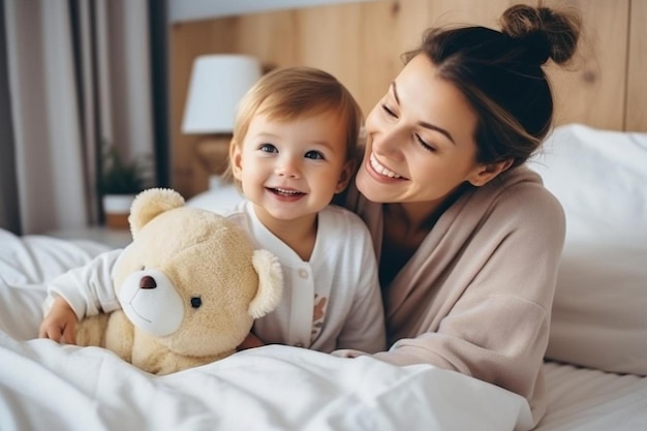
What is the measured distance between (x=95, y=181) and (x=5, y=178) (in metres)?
0.34

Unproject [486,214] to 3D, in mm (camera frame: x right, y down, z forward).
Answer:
(257, -2, 1050)

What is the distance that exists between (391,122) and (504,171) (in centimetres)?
22

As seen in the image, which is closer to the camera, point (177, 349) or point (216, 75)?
point (177, 349)

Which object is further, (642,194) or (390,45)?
(390,45)

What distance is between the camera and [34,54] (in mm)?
2508

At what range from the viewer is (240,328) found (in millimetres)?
913

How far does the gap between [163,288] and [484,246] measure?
48 cm

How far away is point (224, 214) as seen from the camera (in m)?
1.08

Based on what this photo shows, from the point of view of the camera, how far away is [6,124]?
2.48 m

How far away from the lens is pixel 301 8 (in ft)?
7.79

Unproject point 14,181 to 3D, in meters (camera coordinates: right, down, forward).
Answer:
(-1.19, -0.13, 2.56)

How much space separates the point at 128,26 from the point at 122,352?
214 centimetres

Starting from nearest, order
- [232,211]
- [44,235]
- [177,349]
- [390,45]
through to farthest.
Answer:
[177,349]
[232,211]
[390,45]
[44,235]

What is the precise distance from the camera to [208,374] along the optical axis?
0.80 m

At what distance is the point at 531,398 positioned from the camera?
3.13 feet

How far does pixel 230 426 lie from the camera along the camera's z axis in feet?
2.27

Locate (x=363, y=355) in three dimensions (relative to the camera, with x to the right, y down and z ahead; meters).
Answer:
(0.05, 0.18, 0.86)

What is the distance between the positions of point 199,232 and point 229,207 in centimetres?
23

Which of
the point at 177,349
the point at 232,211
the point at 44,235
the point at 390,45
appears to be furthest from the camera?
the point at 44,235

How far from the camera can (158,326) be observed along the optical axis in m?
0.85

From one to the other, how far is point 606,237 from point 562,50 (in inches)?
17.5

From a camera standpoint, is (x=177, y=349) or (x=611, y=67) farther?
(x=611, y=67)
